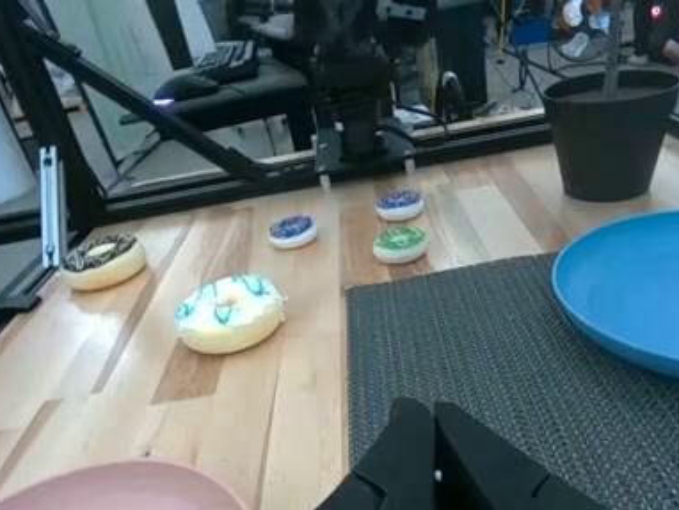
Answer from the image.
**Suppose the cream donut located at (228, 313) stays put and the gripper edges right from the camera's view. Does the gap between them shrink?
(A) yes
(B) no**
(B) no

**Panning which way, right or left, would be sensible if you want the cream donut centred in the shot?
(A) right
(B) left**
(B) left

**Suppose a fan blew on the pink plate located at (146, 503) from the side that faces the centre of the picture. Which way would it get pushed, left or right?
(A) right
(B) left**
(B) left

